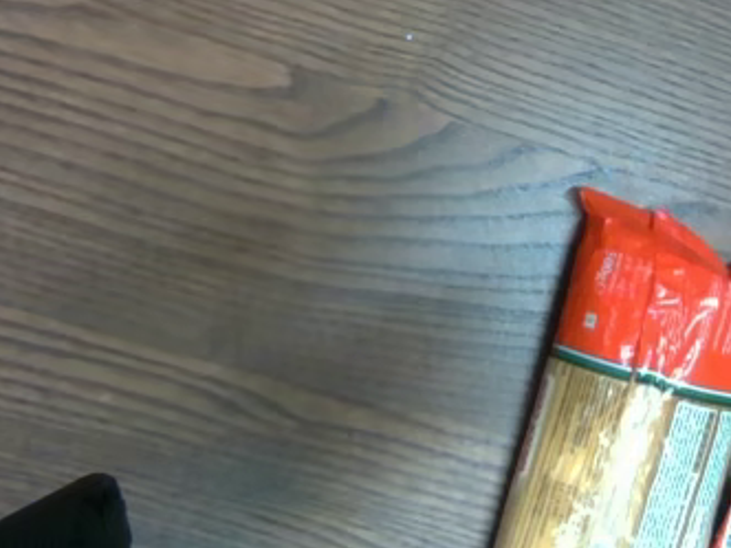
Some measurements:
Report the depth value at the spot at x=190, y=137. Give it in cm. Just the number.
29.8

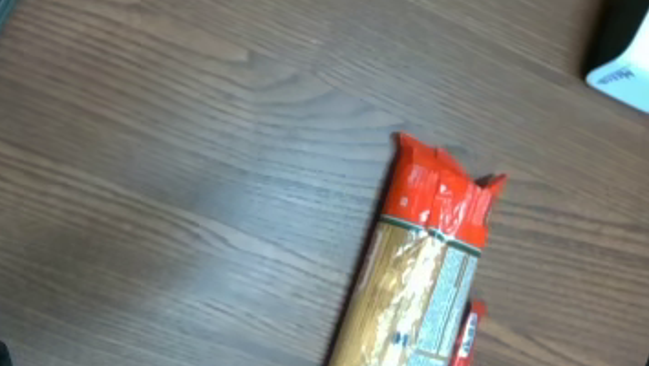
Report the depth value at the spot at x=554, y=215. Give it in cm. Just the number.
49.4

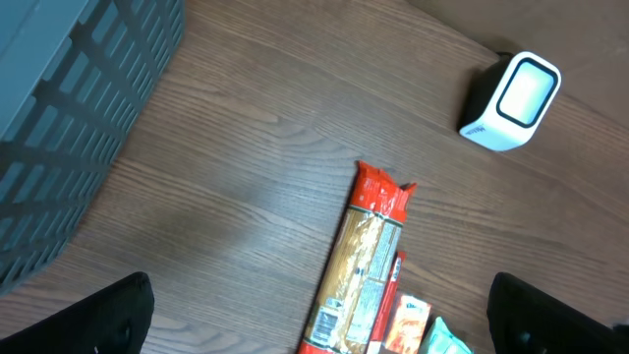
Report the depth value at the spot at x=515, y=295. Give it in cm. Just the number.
7.9

